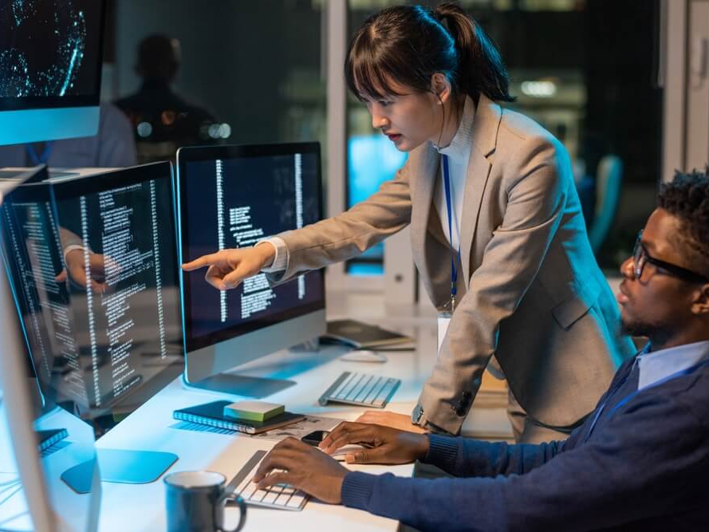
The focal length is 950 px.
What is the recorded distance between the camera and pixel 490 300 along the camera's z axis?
5.44 ft

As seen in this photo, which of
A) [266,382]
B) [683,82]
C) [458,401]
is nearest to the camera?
[458,401]

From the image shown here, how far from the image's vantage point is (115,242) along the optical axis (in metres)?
1.44

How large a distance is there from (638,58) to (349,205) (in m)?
1.29

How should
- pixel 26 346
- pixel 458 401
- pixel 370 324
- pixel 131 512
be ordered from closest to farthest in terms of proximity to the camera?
pixel 26 346 → pixel 131 512 → pixel 458 401 → pixel 370 324

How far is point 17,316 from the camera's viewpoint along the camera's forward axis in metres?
1.11

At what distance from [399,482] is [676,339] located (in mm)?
423

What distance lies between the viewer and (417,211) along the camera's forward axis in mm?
1889

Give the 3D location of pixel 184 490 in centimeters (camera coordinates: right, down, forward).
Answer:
(-20, 27, 113)

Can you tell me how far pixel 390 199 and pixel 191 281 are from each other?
49cm

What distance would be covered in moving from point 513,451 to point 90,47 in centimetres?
113

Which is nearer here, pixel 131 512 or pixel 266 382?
pixel 131 512

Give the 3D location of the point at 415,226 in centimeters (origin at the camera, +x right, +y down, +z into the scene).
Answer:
(12, -8, 189)

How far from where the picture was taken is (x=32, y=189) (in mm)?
1040

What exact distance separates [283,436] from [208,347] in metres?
0.30

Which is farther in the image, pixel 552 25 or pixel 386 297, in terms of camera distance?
pixel 552 25

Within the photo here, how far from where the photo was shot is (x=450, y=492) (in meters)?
1.28

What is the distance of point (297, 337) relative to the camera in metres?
2.16

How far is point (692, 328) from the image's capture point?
1265mm

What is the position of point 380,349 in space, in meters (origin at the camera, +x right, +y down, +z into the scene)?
(0.07, 0.21, 2.42)

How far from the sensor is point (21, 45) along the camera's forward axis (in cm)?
160

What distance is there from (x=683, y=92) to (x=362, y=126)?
1128mm
